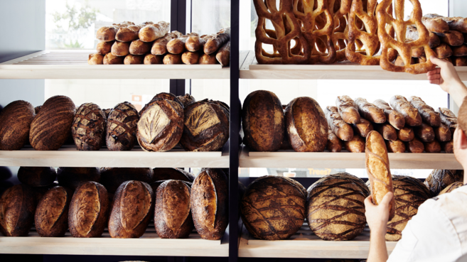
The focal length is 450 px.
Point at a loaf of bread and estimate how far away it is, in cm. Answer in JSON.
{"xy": [379, 170], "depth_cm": 161.3}
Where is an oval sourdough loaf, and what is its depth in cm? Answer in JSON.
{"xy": [210, 203], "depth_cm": 184.8}
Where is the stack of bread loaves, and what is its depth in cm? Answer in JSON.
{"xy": [158, 45], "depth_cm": 183.8}
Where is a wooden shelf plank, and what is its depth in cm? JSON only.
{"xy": [346, 72], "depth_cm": 180.0}
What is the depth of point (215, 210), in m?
1.844
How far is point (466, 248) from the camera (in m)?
1.254
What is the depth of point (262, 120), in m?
1.890
